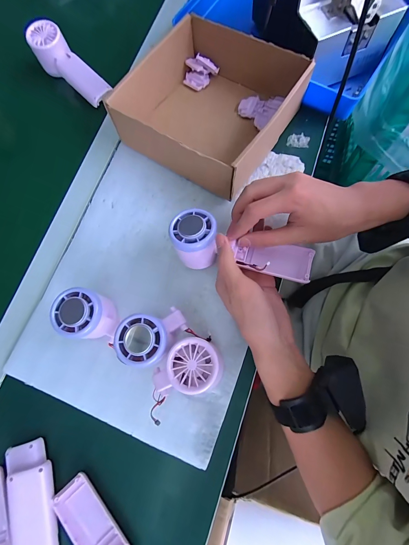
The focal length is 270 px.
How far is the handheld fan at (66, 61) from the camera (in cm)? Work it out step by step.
Opposite edges: (28, 25), (99, 105)
Actual size ≈ 17.4 cm
Size in the image = √((99 - 28)² + (105 - 25)²) = 107 px
Distance from the camera = focal length · actual size / size in the image = 270 · 17.4 / 107 = 43.9 cm
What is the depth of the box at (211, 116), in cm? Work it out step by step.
Opposite edges: (134, 66), (275, 144)
Actual size ≈ 22.7 cm
Size in the image = √((275 - 134)² + (144 - 66)²) = 161 px
Distance from the camera = focal length · actual size / size in the image = 270 · 22.7 / 161 = 38.1 cm
